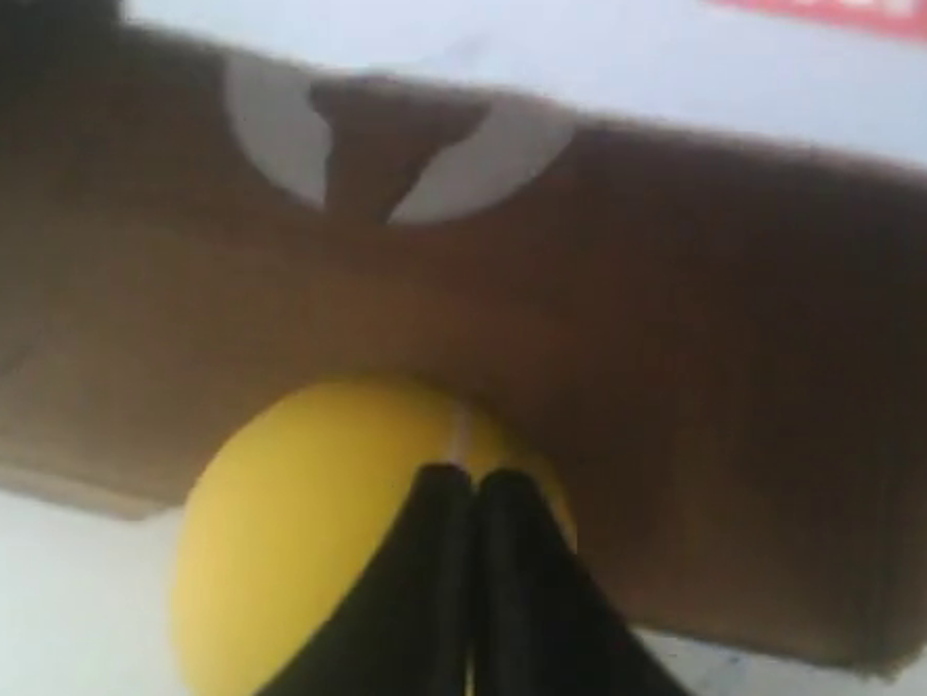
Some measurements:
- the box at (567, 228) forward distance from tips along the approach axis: 3.3 in
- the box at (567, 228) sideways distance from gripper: 0.8 in to the right
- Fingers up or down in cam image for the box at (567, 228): Up
